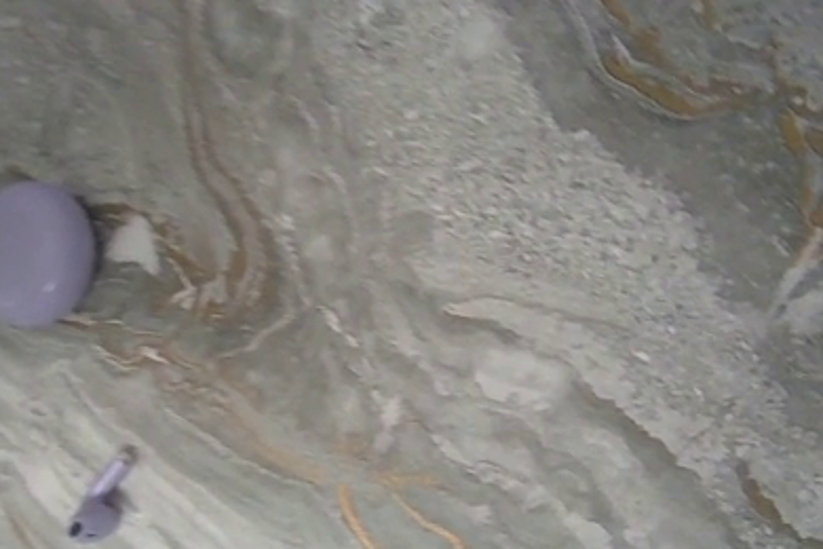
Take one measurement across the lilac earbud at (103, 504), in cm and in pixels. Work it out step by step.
Actual size ≈ 3.4 cm
Edge pixels: (85, 542), (132, 447)
Apparent size = √((132 - 85)² + (542 - 447)²) = 106 px
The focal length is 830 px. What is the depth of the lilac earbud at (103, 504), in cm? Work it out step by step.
Depth = focal length · actual size / apparent size = 830 · 3.4 / 106 = 26.6 cm
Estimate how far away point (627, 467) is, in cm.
20.3
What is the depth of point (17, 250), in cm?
27.4
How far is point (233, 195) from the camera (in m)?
0.259
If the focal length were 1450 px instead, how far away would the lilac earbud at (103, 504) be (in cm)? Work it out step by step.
Depth = focal length · actual size / apparent size = 1450 · 3.4 / 106 = 46.5 cm
